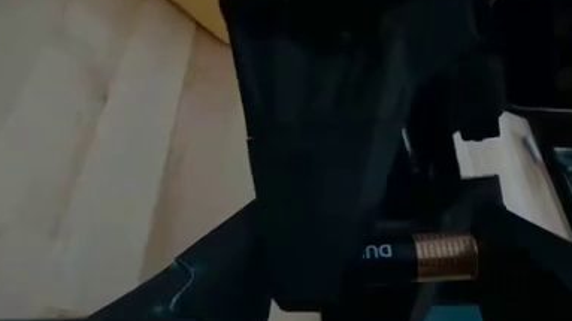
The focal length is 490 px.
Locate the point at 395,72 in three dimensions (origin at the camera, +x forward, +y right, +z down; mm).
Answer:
(95, 22, -18)

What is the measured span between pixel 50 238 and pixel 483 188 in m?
0.220

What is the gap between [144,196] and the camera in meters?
0.304

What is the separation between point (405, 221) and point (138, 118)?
24.4 cm

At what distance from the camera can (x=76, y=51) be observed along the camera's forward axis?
332 millimetres

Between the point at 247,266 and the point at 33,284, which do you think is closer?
the point at 247,266

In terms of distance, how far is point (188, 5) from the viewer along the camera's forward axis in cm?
40.2

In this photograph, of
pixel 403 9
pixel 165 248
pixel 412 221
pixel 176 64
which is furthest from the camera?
pixel 176 64

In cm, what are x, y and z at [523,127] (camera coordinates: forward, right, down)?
(69.3, 35.1, -4.8)

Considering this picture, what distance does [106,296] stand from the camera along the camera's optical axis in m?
0.263

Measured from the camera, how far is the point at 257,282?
8.8 centimetres

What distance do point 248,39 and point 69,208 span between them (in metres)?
0.203

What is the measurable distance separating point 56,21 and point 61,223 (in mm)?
148

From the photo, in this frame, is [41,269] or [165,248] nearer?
[41,269]

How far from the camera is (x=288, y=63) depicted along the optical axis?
10.6cm

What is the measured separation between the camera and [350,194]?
8.5cm

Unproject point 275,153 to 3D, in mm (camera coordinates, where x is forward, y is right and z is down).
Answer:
(93, -2, -1)

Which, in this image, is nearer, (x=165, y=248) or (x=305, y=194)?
(x=305, y=194)

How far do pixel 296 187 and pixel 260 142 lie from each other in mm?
13

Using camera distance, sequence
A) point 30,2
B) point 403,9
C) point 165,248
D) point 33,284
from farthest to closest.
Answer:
1. point 30,2
2. point 165,248
3. point 33,284
4. point 403,9

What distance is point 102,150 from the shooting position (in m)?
0.305

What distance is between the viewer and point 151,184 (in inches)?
12.23

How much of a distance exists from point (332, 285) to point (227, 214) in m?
0.251
